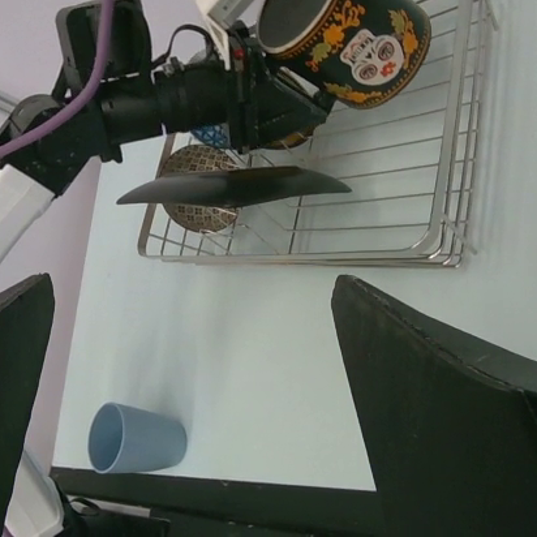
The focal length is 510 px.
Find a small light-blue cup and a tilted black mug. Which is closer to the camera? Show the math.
Small light-blue cup: at (137, 439), depth ~ 57.9 cm
Tilted black mug: at (348, 22), depth ~ 38.6 cm
Comparison: 38.6 < 57.9
Closer to the camera: tilted black mug
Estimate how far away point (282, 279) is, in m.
0.60
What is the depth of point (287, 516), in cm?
49.8
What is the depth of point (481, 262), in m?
0.43
